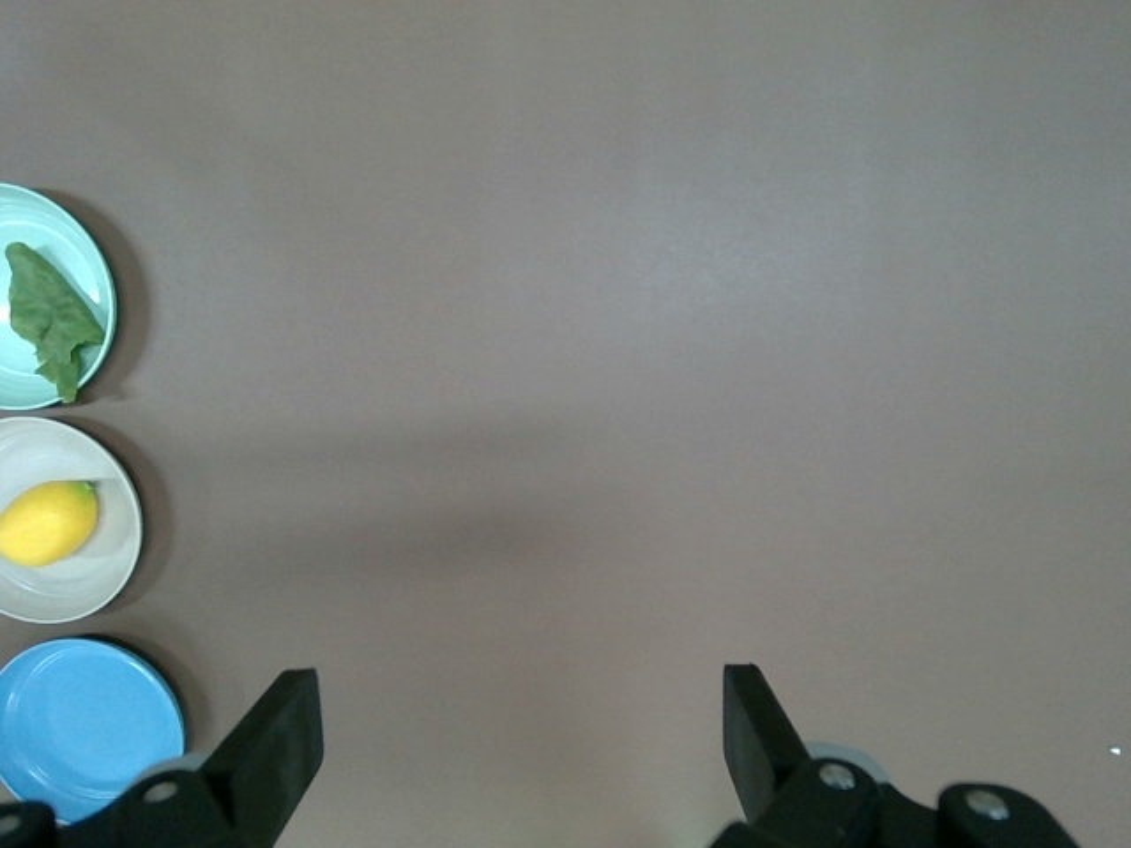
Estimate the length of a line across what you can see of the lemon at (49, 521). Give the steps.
Real size ≈ 7.1 cm
Opposite edges: (49, 483), (49, 562)
Size in the image = 562 - 483 = 79 px
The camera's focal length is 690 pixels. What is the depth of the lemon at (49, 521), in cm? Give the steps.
Depth = focal length × real size / size in the image = 690 × 7.1 / 79 = 62.0 cm
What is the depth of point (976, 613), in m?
0.62
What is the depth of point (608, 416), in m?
0.61
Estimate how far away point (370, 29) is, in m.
0.58
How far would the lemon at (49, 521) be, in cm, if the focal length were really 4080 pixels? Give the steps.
Depth = focal length × real size / size in the image = 4080 × 7.1 / 79 = 366.7 cm
